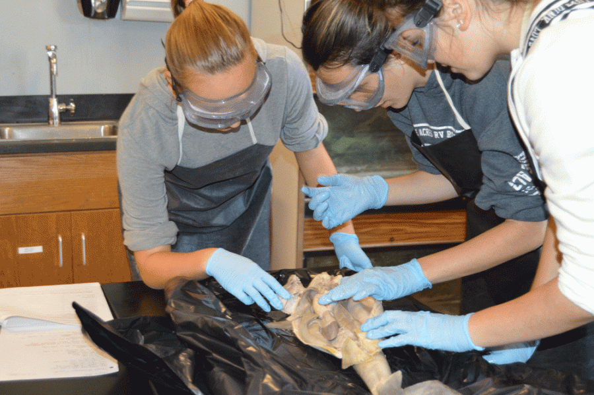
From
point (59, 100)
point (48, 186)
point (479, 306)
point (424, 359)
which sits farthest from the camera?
point (59, 100)

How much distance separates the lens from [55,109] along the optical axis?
9.44 ft

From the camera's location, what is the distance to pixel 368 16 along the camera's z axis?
3.54 feet

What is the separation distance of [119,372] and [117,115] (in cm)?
231

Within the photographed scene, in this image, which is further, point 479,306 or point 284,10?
point 284,10

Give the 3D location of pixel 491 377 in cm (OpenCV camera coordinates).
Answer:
(38, 35, 100)

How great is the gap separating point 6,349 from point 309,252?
1.67m

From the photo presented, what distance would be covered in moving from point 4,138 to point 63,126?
1.01 feet

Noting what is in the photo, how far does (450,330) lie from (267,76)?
0.76 metres

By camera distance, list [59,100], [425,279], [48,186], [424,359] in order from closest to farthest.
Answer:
[424,359] < [425,279] < [48,186] < [59,100]

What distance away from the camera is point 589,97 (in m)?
0.76

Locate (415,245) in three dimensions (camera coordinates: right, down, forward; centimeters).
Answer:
(65, 27, 285)

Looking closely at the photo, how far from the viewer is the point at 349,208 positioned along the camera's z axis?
1.64 m

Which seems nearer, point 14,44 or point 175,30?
point 175,30

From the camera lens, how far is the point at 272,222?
291cm

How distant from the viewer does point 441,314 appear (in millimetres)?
1182

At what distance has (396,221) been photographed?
9.02 feet

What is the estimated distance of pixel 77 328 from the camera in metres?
1.23

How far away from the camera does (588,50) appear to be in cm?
76

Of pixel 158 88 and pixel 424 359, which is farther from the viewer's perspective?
pixel 158 88

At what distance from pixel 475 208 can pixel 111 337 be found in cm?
129

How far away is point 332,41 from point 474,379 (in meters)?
0.75

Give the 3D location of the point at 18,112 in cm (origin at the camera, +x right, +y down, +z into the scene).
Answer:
(-156, -48, 290)
